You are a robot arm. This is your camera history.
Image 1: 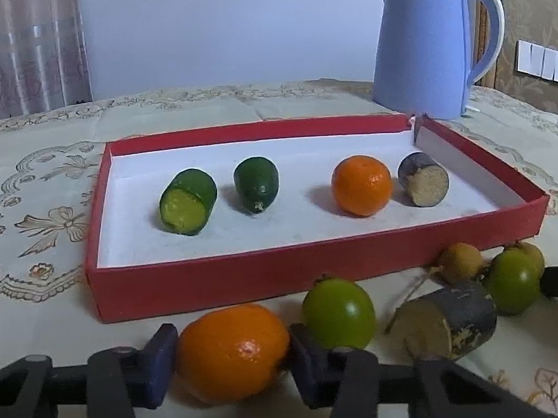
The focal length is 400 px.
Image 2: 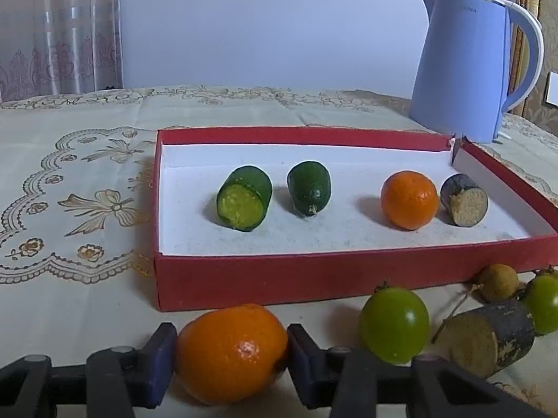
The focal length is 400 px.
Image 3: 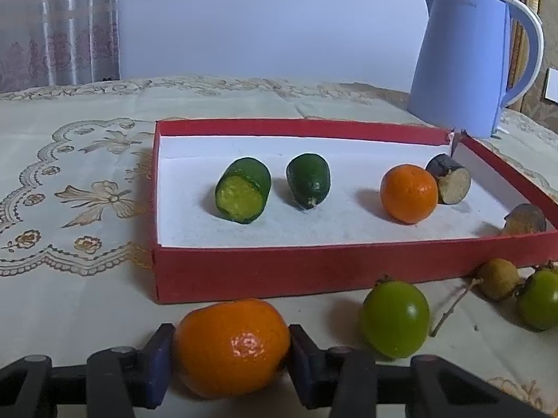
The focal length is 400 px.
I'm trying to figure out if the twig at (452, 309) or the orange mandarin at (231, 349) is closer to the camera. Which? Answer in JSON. {"result": "orange mandarin"}
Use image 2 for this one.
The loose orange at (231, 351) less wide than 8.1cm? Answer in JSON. {"result": true}
